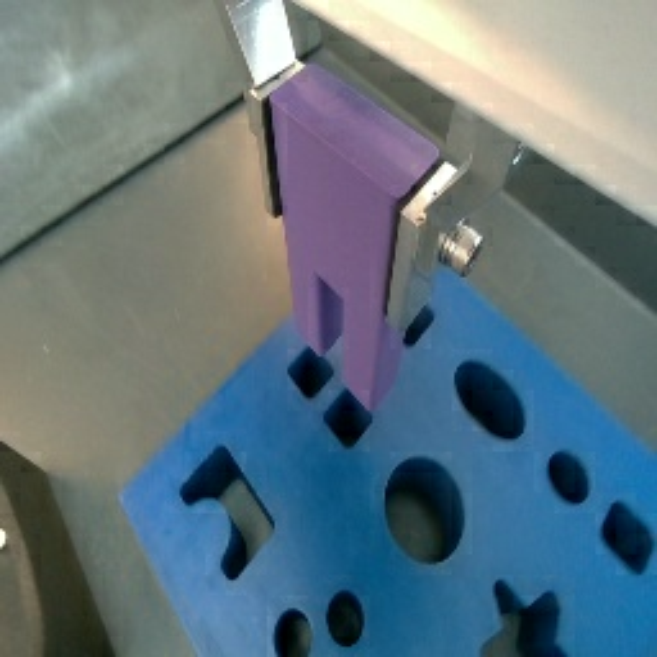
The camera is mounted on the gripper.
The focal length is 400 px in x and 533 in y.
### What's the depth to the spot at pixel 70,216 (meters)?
Roughly 0.379 meters from the viewpoint.

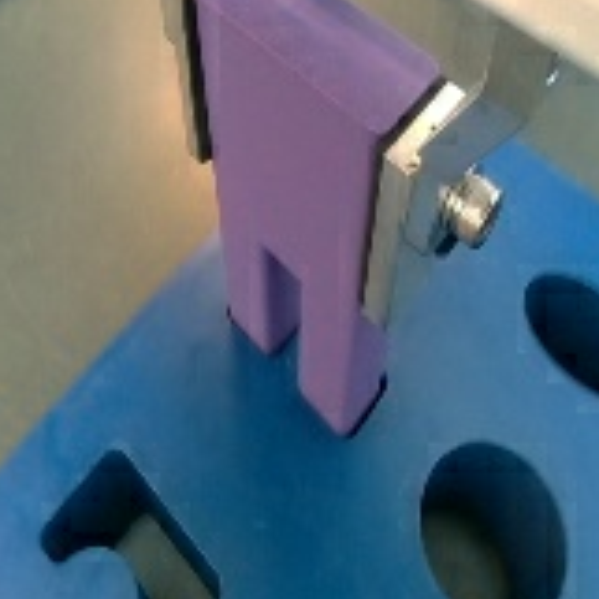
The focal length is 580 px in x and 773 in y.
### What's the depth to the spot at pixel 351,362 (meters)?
Roughly 0.155 meters from the viewpoint.

